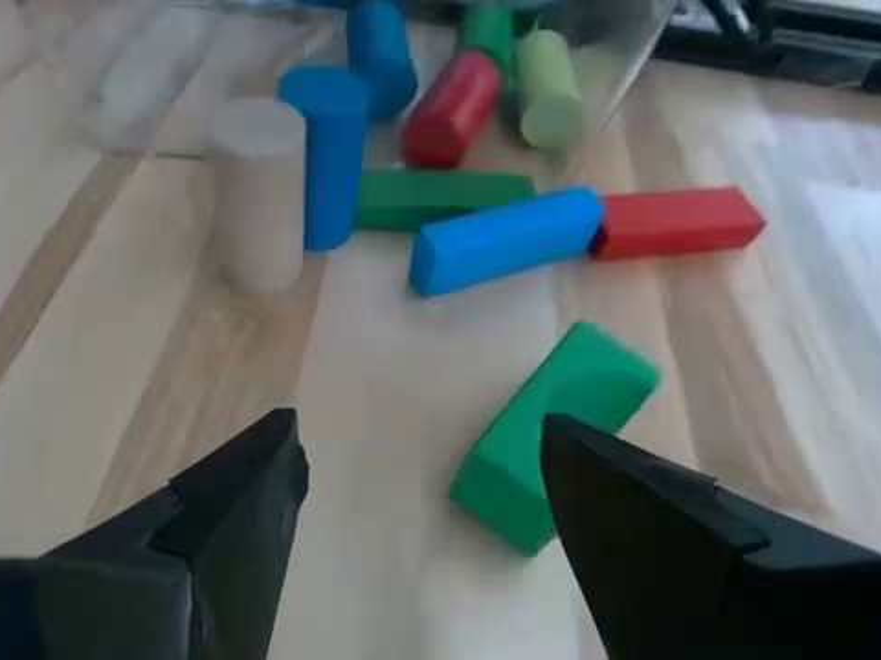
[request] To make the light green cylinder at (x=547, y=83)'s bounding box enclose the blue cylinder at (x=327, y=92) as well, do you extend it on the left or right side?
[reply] left
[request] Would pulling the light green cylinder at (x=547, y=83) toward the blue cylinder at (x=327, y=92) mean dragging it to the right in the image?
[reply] no
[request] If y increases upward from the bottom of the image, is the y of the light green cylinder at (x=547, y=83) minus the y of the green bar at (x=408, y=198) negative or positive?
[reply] positive
